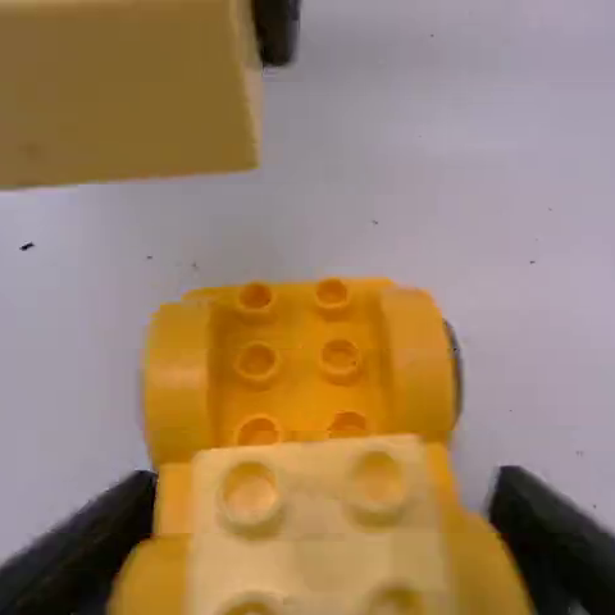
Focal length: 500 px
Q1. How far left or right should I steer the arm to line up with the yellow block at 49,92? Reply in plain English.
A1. To be in line with the yellow block at 49,92, the fingertips should slide 2.8 centimetres to the left.

